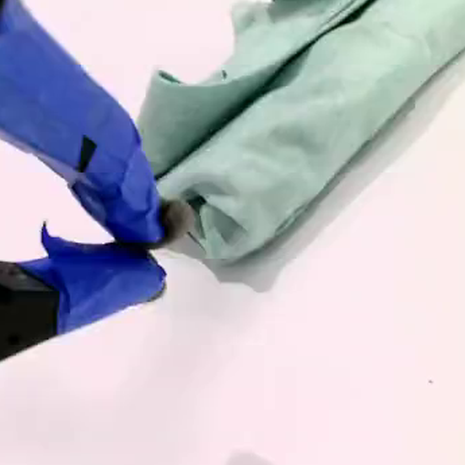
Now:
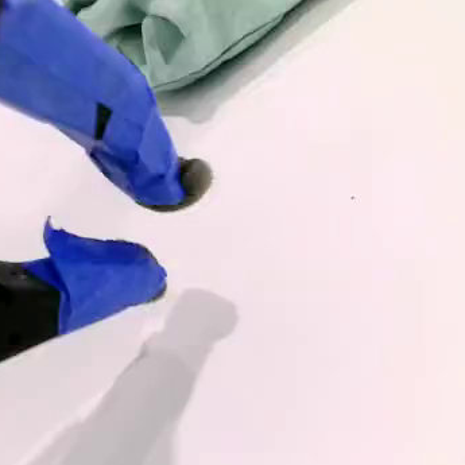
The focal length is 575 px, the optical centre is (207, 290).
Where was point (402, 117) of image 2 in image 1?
[463, 298]
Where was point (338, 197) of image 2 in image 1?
[414, 384]
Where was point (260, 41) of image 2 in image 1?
[309, 213]
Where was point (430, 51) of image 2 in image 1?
out of view
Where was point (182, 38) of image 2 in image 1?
[239, 221]
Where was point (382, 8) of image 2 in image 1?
[421, 184]
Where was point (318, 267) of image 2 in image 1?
out of view
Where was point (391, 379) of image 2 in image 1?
out of view
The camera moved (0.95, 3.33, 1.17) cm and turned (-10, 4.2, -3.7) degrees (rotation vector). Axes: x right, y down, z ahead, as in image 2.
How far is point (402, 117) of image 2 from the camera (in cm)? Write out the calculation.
Match in image 1: (463, 298)
Lens distortion: too large to triangulate
Depth by eye ≈ 18.3 cm
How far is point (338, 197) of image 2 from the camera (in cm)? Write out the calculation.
Match in image 1: (414, 384)
Lens distortion: too large to triangulate
Depth by eye ≈ 17.1 cm
